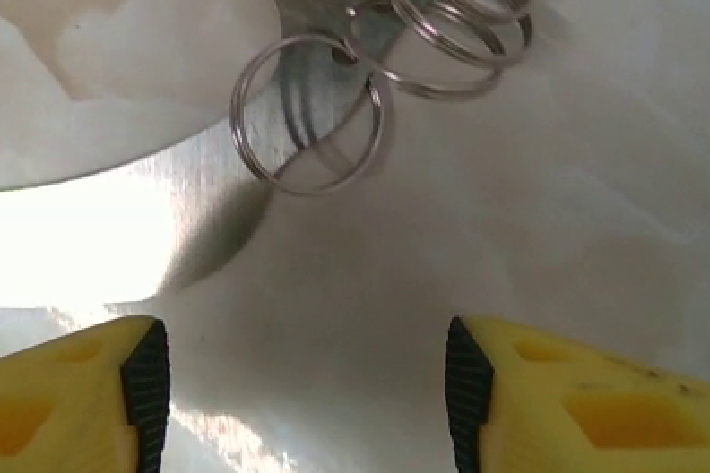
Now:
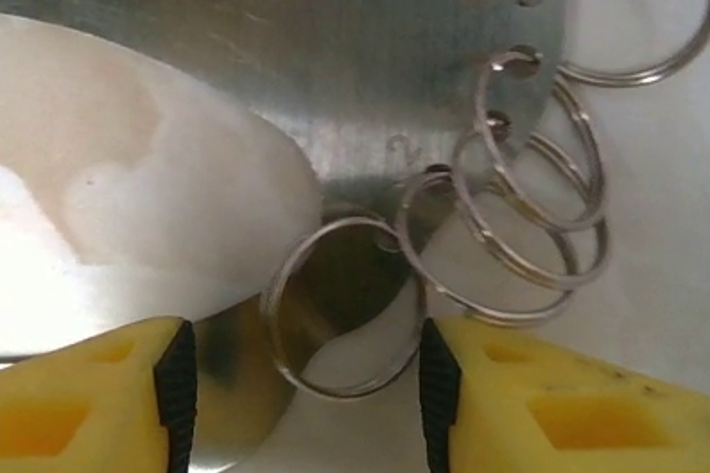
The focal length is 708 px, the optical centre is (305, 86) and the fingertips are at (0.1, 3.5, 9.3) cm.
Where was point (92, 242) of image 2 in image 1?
[80, 80]
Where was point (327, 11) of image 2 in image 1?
out of view
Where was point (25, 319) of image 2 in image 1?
[24, 153]
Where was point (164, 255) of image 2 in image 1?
[142, 87]
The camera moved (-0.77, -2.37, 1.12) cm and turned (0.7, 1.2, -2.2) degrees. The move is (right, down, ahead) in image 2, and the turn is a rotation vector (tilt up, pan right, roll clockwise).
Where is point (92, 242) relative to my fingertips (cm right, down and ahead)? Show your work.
In image 1: (80, 80)
Lens distortion: small
Without the rotation = (80, 80) rotated by (-0.7, -1.2, 2.2) degrees = (64, 80)
Disparity in y = 80 - 242 = -162 px
Pixels from centre = 80 - 86 = -6 px
Depth = (focal length * move down - pixels from centre * move ahead) / disparity = (708 * (-2.37) - (-6) * 1.12) / (-162) = (-1677.96 - (-6.72)) / (-162) = -1671.24 / (-162) = 10.3 cm
Right of the camera = (x - centre x) * depth / focal length = (92 - 305) * 10.3 / 708 = -3.1 cm
Down from the camera = (y - centre y) * depth / focal length = (242 - 86) * 10.3 / 708 = 2.3 cm
From the fingertips = (right, down, depth) - fingertips = (-3.1, 2.3, 10.3) - (0.1, 3.5, 9.3) = (-3.2, -1.2, 1.0) cm
Is that point where the fingertips would close? maybe
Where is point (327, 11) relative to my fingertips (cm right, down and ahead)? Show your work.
In image 1: out of view, so can't triangulate
Depth by eye: about 9.7 cm
Right of the camera = (x - centre x) * depth / focal length = (327 - 305) * 9.7 / 708 = 0.3 cm
Down from the camera = (y - centre y) * depth / focal length = (11 - 86) * 9.7 / 708 = -1.0 cm
From the fingertips = (right, down, depth) - fingertips = (0.3, -1.0, 9.7) - (0.1, 3.5, 9.3) = (0.2, -4.5, 0.4) cm
Is that point where the fingertips would close? no
